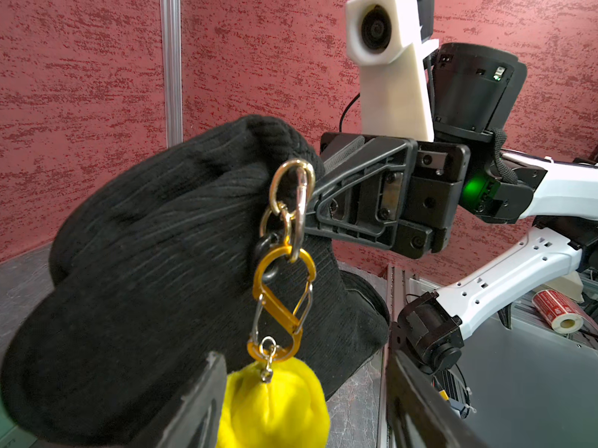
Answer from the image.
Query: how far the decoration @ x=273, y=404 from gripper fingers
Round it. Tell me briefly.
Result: The distance separating the decoration @ x=273, y=404 from the fingertips is 2 cm.
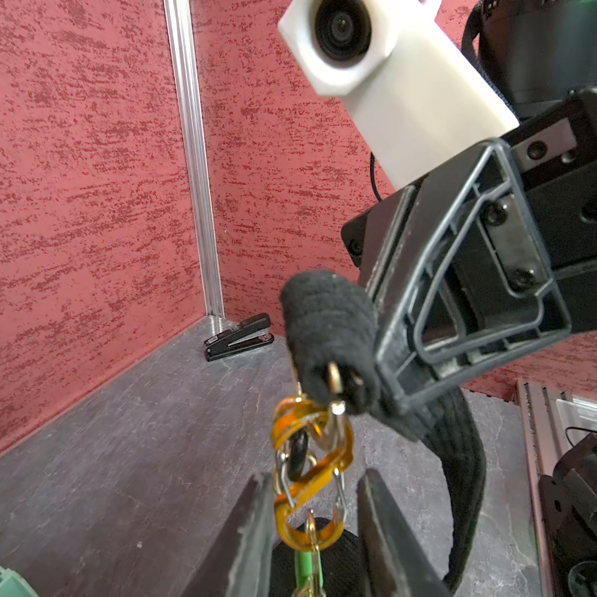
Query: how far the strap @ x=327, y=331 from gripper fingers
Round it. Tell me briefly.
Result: The distance separating the strap @ x=327, y=331 from the fingertips is 6 cm.
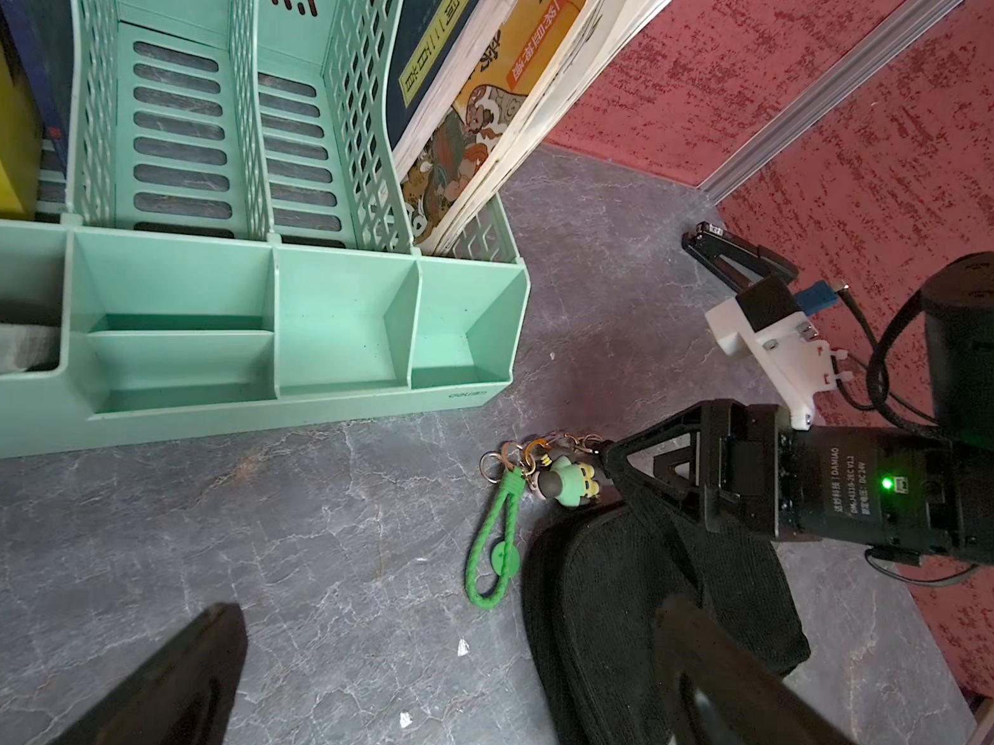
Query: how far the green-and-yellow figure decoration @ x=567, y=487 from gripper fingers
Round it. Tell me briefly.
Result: The distance separating the green-and-yellow figure decoration @ x=567, y=487 from the fingertips is 25 cm.
